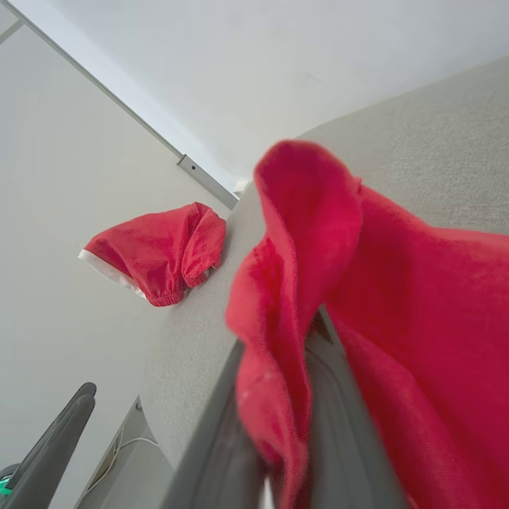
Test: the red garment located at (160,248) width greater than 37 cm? no
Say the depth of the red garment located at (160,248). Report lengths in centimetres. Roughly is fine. The depth is 47 cm.
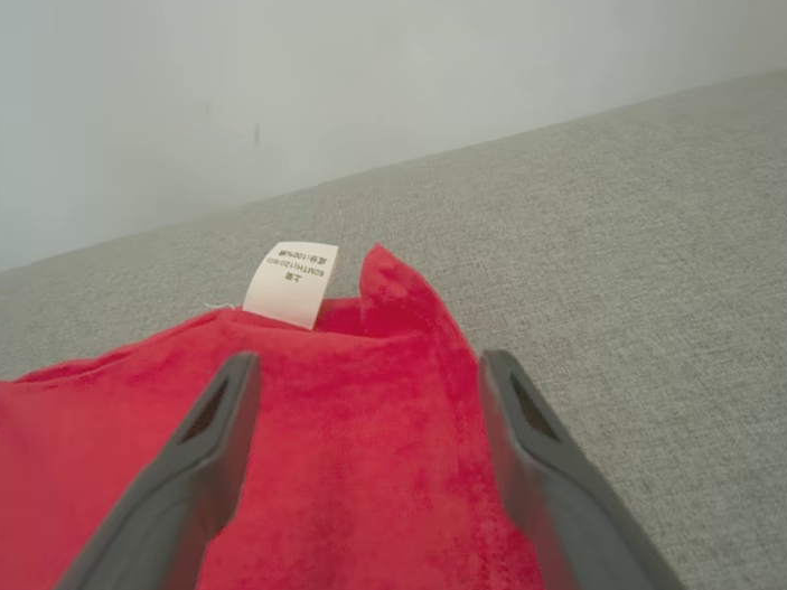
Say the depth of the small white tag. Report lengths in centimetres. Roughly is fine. The depth is 19 cm.
